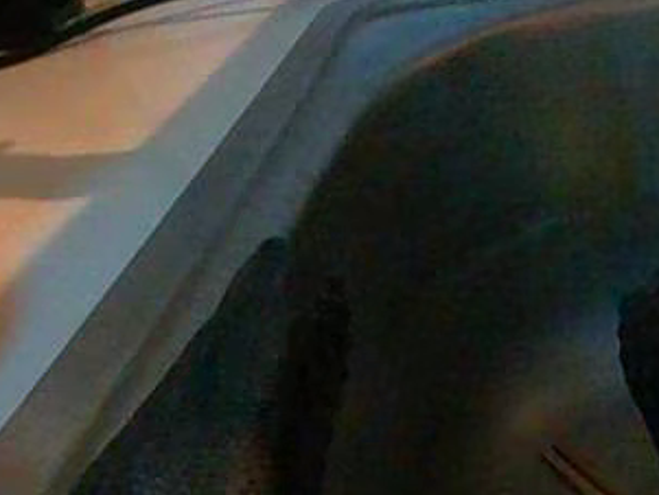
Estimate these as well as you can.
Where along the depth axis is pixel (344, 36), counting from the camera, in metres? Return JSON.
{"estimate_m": 0.308}
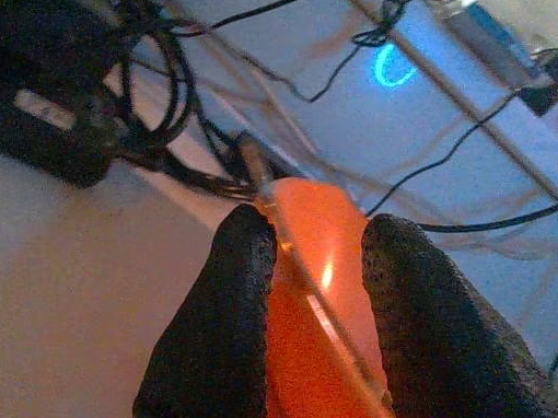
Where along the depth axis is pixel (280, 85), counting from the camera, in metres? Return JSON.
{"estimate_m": 0.446}
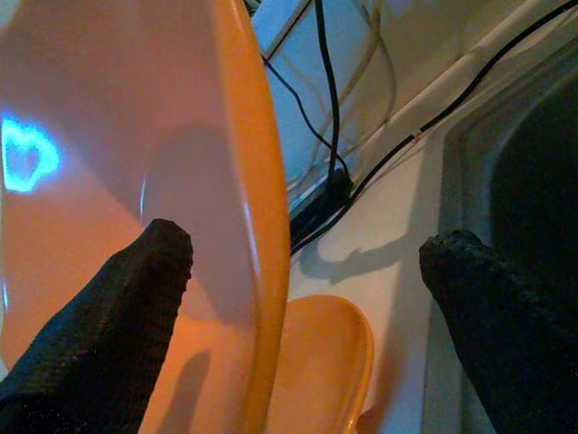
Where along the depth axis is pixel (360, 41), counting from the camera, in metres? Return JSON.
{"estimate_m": 0.384}
